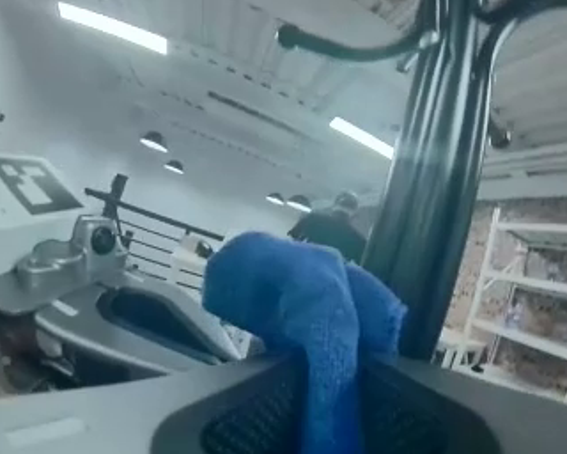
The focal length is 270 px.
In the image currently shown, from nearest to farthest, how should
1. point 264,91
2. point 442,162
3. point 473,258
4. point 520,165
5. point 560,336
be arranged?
point 442,162
point 560,336
point 520,165
point 473,258
point 264,91

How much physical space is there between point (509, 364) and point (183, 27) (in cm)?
488.0

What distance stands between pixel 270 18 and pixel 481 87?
8.782 feet

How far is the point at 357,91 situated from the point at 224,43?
5.252 ft

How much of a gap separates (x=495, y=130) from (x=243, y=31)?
2956 millimetres

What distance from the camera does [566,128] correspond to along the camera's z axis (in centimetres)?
158.8

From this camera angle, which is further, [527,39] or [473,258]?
[473,258]

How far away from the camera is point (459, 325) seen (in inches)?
99.23

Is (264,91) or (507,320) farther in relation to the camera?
(264,91)

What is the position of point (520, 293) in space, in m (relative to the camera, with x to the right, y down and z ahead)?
(2.232, 0.673, 1.920)

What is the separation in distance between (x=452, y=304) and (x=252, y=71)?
376.5cm

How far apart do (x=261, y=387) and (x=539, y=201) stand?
319.2 cm

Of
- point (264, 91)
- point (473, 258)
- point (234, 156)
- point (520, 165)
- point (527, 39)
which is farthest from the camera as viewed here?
point (234, 156)

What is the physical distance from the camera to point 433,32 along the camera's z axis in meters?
0.122

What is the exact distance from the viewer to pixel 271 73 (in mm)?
3008

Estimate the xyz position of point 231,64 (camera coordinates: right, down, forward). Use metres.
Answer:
(-0.722, -2.033, 3.113)

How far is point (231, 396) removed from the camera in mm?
68

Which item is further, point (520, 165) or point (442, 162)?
point (520, 165)

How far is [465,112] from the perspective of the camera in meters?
0.116

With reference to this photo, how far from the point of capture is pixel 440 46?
12.0cm

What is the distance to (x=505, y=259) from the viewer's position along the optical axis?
2.191 metres

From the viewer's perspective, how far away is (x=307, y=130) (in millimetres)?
3762

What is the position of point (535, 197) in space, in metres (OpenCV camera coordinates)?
(2.554, -0.293, 1.987)
